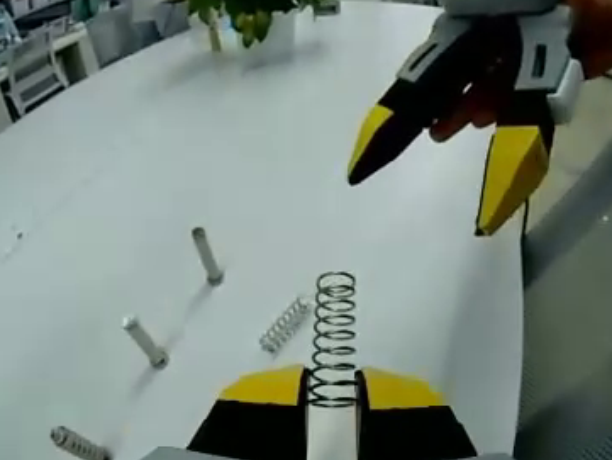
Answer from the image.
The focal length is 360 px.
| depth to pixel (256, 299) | 29.2 cm |
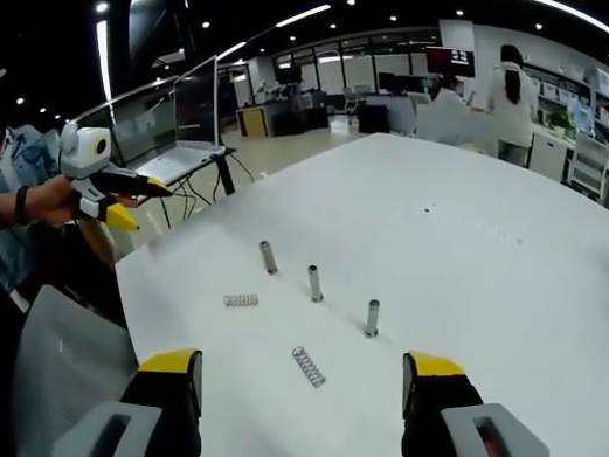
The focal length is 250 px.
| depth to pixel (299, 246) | 43.9 cm |
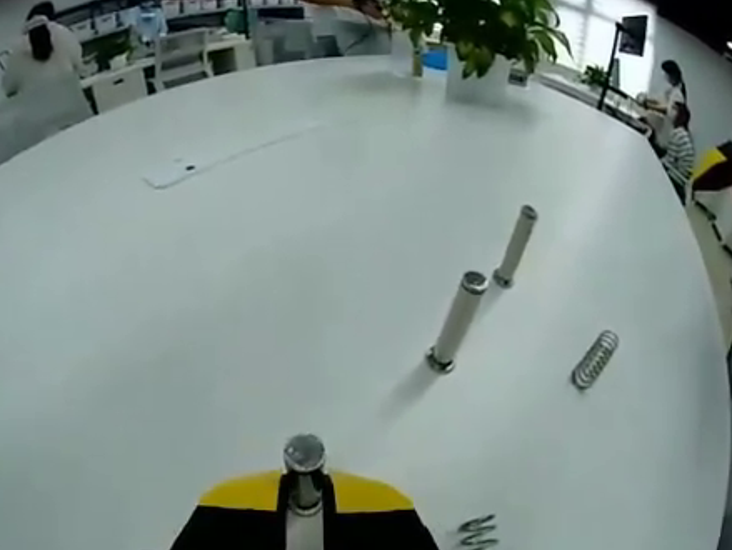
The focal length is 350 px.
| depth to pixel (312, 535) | 10.8 cm |
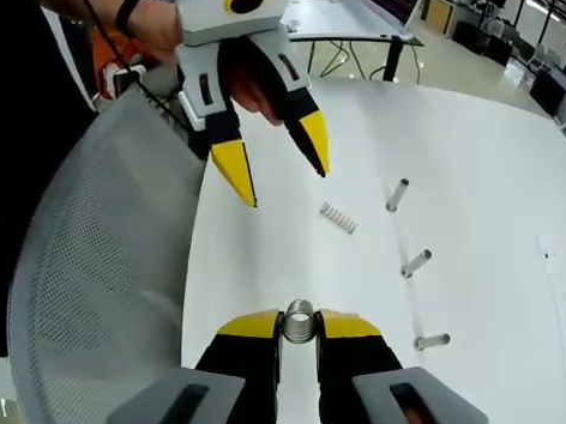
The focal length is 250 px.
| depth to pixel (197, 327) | 24.9 cm |
